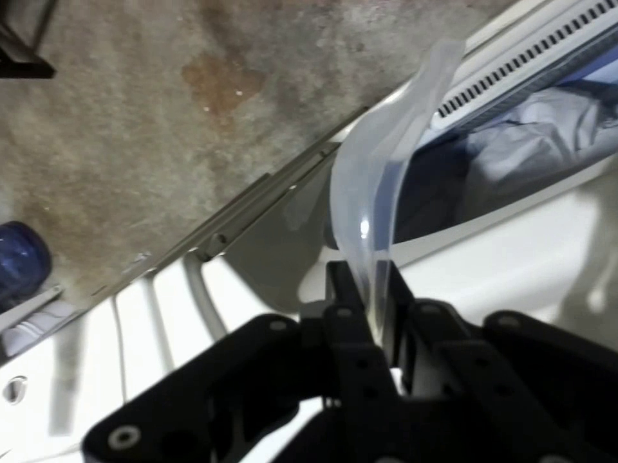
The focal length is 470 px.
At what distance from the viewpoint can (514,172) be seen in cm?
71.1

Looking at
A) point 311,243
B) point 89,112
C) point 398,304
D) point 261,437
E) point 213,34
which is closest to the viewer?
point 261,437

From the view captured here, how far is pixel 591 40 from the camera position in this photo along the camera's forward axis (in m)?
0.611

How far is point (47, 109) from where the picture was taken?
1.571m

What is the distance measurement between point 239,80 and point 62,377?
915 millimetres

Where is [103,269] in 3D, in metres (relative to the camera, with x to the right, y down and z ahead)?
(-0.788, 0.145, 1.760)

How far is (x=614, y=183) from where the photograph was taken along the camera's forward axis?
0.244 metres

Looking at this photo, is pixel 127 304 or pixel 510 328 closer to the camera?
pixel 510 328

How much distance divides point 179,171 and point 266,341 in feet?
4.618

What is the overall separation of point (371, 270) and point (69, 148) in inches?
66.93

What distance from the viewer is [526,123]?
692 millimetres

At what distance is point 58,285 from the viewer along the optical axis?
1.869 metres

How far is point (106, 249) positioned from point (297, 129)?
917mm

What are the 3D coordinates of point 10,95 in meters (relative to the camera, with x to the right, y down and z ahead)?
(-1.061, -0.485, 1.618)

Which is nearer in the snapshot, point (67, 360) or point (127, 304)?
point (127, 304)

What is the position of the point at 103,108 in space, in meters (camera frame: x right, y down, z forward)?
(-0.658, -0.392, 1.473)

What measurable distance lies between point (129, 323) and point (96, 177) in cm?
127.9

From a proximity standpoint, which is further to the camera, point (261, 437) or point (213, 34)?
point (213, 34)

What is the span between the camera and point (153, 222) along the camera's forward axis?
1.565 metres

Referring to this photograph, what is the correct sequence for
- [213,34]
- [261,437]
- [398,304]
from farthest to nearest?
[213,34] > [398,304] > [261,437]

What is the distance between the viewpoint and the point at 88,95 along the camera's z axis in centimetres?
147.6

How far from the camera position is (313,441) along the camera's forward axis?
0.279 feet

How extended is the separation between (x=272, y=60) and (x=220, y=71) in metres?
0.160
